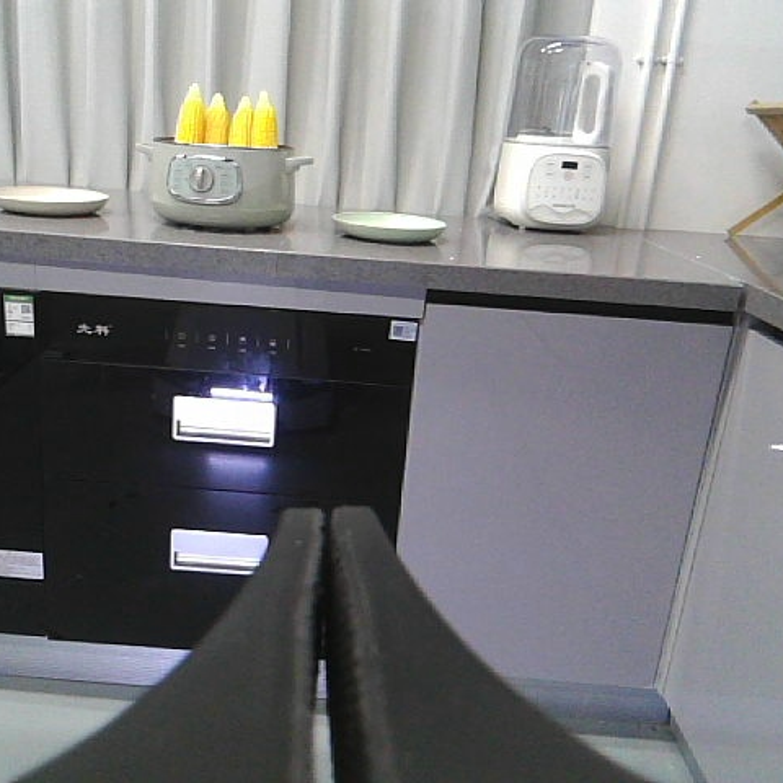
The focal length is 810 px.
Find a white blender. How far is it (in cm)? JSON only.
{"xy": [553, 162], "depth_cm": 154.4}
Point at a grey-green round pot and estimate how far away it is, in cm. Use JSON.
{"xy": [217, 186], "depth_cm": 126.7}
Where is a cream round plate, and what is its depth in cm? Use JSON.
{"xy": [28, 199], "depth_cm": 131.1}
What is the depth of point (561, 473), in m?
1.29
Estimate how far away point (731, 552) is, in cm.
117.7
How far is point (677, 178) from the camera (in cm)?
175.3
